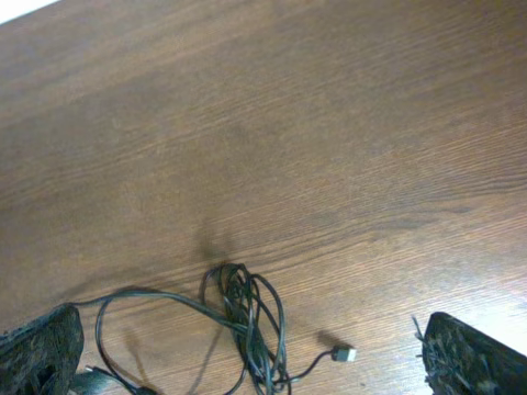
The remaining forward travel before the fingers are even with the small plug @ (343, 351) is 183 mm.
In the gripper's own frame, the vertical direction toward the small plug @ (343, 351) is down.
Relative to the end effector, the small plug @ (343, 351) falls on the right.
